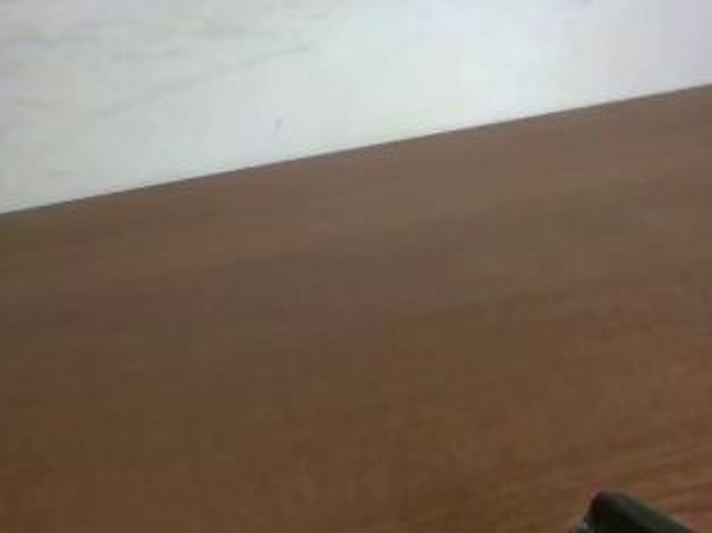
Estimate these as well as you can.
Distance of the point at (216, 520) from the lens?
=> 30.9 centimeters.
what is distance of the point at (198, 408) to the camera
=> 37.1 centimeters.
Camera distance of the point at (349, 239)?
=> 51.3 centimeters.
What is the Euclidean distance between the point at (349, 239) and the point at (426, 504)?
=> 23.1 centimeters.
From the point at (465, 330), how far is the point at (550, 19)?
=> 34.9 centimeters.
